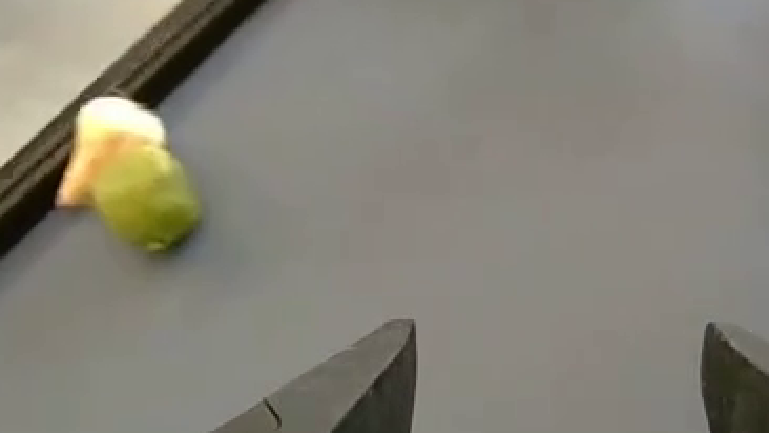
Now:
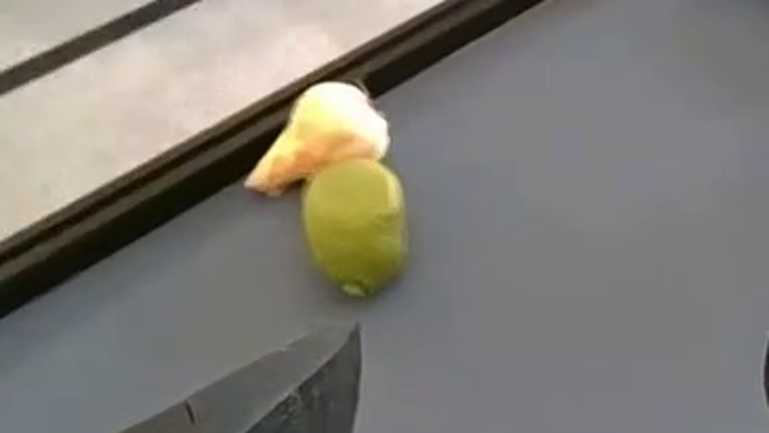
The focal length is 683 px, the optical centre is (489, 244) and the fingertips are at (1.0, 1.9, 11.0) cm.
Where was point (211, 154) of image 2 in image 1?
[22, 188]
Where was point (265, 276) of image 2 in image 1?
[91, 264]
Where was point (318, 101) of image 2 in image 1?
[88, 115]
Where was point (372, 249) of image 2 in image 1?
[153, 206]
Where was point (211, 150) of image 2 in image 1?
[21, 185]
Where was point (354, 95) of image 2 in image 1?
[118, 103]
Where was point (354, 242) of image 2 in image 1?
[137, 205]
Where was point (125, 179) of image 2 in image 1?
out of view
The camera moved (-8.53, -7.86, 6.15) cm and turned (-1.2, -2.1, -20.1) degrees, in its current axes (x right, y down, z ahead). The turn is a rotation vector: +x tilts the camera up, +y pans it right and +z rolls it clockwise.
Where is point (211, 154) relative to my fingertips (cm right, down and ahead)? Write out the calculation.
In image 1: (22, 188)
Lens distortion: small
With the camera's turn undone = (22, 188) rotated by (1.2, 2.1, 20.1) degrees = (104, 25)
Disparity in y = 25 - 154 = -129 px
Pixels from centre = 25 - 244 = -219 px
Depth = (focal length * move down - pixels from centre * move ahead) / disparity = (683 * (-7.86) - (-219) * 6.15) / (-129) = (-5368.38 - (-1346.85)) / (-129) = -4021.53 / (-129) = 31.2 cm
Right of the camera = (x - centre x) * depth / focal length = (211 - 489) * 31.2 / 683 = -12.7 cm
Down from the camera = (y - centre y) * depth / focal length = (154 - 244) * 31.2 / 683 = -4.1 cm
From the fingertips = (right, down, depth) - fingertips = (-12.7, -4.1, 31.2) - (1.0, 1.9, 11.0) = (-13.7, -6.0, 20.2) cm
Is that point where the fingertips would close? no
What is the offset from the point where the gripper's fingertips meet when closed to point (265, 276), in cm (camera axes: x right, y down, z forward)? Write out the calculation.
In image 1: (91, 264)
Lens distortion: small
With the camera's turn undone = (91, 264) rotated by (1.2, 2.1, 20.1) degrees = (142, 119)
Disparity in y = 119 - 276 = -157 px
Pixels from centre = 119 - 244 = -125 px
Depth = (focal length * move down - pixels from centre * move ahead) / disparity = (683 * (-7.86) - (-125) * 6.15) / (-157) = (-5368.38 - (-768.75)) / (-157) = -4599.63 / (-157) = 29.3 cm
Right of the camera = (x - centre x) * depth / focal length = (265 - 489) * 29.3 / 683 = -9.6 cm
Down from the camera = (y - centre y) * depth / focal length = (276 - 244) * 29.3 / 683 = 1.4 cm
From the fingertips = (right, down, depth) - fingertips = (-9.6, 1.4, 29.3) - (1.0, 1.9, 11.0) = (-10.6, -0.5, 18.3) cm
Is that point where the fingertips would close? no
